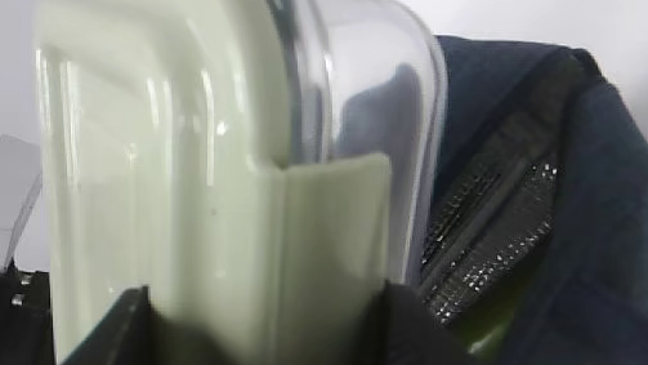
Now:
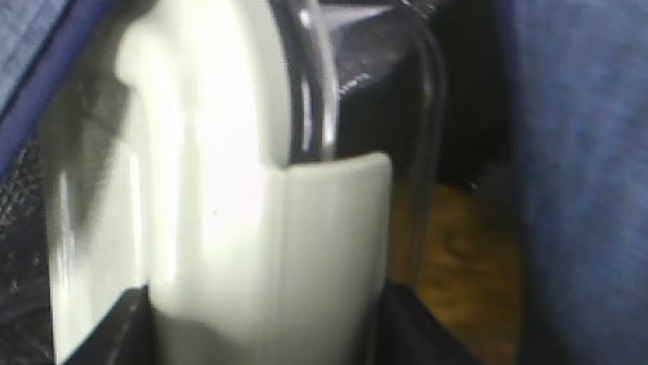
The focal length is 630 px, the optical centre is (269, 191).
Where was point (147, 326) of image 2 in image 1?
on the gripper
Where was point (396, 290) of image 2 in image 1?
on the gripper
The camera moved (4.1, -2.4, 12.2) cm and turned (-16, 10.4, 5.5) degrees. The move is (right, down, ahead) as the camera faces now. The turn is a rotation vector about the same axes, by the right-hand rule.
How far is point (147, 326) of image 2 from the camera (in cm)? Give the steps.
In image 1: it moves with the camera, so can't triangulate
Depth by eye: about 10.1 cm
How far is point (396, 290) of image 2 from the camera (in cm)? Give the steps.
In image 1: it moves with the camera, so can't triangulate
Depth by eye: about 11.0 cm
